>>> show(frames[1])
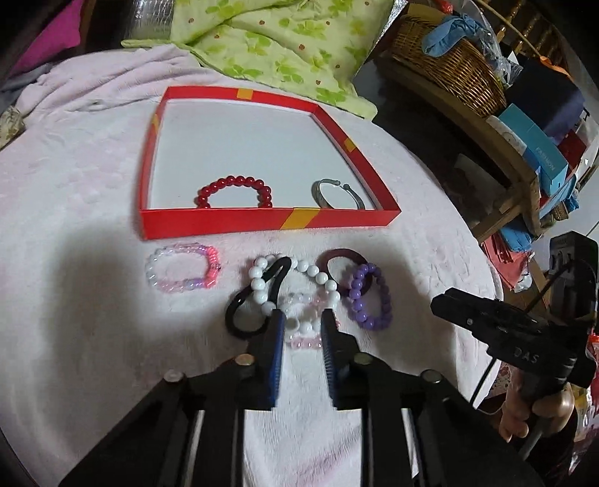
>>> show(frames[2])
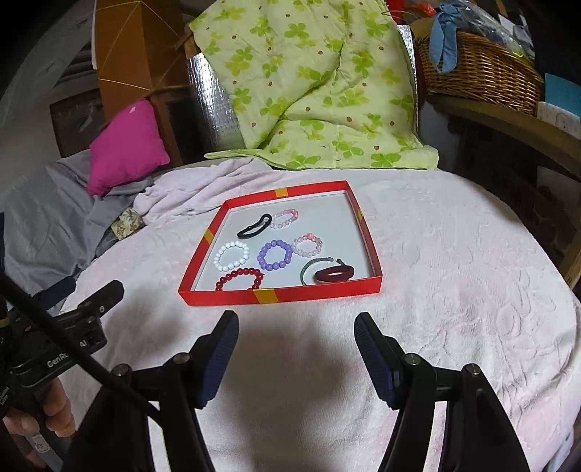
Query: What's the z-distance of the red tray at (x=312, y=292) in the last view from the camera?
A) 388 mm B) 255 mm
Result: B
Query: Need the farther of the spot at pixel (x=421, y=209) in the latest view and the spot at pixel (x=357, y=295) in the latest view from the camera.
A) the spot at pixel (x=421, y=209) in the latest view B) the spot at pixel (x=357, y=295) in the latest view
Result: A
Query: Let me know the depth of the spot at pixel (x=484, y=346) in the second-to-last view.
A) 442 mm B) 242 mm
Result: B
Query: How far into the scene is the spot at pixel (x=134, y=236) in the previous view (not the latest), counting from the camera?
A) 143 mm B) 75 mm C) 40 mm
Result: A
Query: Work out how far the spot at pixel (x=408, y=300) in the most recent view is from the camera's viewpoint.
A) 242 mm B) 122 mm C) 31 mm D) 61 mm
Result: A
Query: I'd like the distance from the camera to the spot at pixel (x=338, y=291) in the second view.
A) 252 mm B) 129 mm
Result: A
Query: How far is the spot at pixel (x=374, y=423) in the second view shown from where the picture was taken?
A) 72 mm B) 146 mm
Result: B
